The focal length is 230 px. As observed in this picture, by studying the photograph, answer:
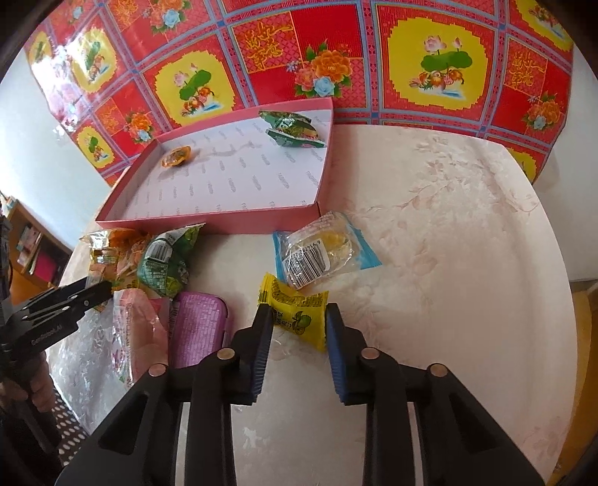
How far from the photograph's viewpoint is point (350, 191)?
0.587 ft

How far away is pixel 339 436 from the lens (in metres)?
0.092

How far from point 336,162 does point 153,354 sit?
0.687 feet

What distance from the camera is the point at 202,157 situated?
0.256m

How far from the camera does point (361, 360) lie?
0.073 metres

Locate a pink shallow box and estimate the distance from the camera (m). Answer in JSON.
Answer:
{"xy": [209, 221], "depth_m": 0.161}

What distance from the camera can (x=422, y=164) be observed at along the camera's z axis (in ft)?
0.584

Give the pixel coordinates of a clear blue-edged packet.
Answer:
[321,254]

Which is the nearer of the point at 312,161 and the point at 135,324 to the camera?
the point at 135,324

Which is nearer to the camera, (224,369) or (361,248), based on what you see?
(224,369)

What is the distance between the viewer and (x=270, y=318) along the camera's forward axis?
0.363 feet

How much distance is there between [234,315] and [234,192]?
0.116 m

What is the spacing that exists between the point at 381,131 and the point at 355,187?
99mm

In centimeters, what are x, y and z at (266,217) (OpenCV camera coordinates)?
(-2.2, -2.2, 14.8)

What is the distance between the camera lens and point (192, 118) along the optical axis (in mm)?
259

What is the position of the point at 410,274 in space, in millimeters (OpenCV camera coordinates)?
(70, 15, 132)

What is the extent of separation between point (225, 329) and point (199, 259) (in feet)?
0.226

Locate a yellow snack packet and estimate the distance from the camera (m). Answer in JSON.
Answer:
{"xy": [295, 299], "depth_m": 0.124}

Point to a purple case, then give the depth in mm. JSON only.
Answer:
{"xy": [198, 325], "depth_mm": 124}

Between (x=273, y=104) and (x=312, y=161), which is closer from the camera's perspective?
(x=312, y=161)

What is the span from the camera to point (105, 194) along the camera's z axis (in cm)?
44.4
